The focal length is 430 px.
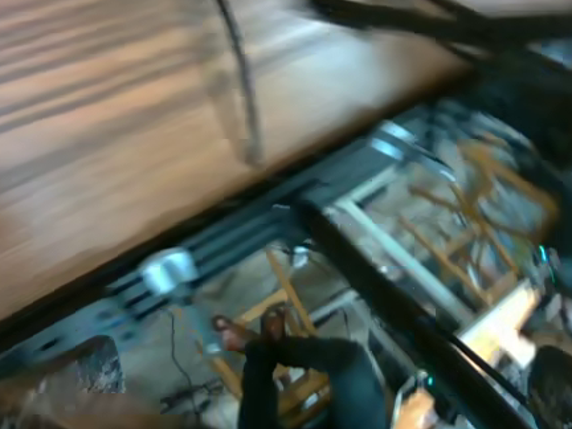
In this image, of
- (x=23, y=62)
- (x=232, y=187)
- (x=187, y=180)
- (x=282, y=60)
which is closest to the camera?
(x=23, y=62)

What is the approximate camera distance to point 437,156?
1.320ft

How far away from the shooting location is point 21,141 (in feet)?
0.736

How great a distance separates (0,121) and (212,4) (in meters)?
0.117

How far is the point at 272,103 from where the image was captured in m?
0.294

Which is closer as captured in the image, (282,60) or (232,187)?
(282,60)

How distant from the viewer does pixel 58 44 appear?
20.4cm

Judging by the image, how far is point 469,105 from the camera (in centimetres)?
37.9

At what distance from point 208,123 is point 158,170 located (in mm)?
43

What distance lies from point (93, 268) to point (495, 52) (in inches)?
15.19

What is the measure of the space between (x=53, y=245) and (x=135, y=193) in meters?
0.056

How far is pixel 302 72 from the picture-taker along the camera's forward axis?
0.290 metres

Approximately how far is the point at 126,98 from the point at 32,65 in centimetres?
4.5

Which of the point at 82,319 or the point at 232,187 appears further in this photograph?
the point at 232,187

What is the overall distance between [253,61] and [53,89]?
0.356 feet

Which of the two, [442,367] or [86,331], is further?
[86,331]

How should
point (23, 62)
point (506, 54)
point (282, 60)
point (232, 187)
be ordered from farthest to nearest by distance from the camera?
1. point (506, 54)
2. point (232, 187)
3. point (282, 60)
4. point (23, 62)

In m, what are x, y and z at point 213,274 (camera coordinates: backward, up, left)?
(-0.347, -0.047, 0.056)

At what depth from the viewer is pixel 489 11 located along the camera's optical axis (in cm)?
35.6

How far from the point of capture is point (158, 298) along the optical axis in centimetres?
30.9

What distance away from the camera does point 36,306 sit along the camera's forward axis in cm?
29.5

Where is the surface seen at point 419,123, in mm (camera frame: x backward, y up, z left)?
(-369, 80, -118)

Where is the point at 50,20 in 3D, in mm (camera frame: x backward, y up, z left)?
(-197, 85, 102)
